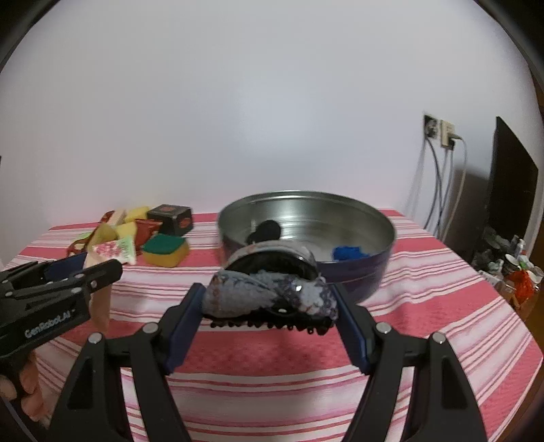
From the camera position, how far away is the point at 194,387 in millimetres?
134

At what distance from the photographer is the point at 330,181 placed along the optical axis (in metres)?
0.49

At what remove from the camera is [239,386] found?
5.53 inches

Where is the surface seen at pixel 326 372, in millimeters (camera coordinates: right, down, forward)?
(54, 126, 150)

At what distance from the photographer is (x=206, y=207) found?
1.598ft

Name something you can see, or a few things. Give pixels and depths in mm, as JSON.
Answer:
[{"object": "round metal tin", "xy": [340, 268], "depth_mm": 195}]

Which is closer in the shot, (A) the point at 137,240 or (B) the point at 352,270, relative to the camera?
(B) the point at 352,270

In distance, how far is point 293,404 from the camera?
0.12 metres

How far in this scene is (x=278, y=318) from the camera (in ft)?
0.29

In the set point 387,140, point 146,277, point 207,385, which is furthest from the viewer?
point 387,140

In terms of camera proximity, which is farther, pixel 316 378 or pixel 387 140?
pixel 387 140

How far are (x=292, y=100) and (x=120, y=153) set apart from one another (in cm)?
43.6

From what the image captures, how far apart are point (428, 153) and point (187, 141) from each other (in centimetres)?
68.9

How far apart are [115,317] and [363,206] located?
1.436ft

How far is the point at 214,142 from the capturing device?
423 mm

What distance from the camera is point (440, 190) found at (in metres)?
0.53

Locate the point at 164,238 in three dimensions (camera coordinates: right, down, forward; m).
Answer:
(-0.175, 0.012, 0.324)

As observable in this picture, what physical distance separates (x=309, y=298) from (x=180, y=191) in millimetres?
454
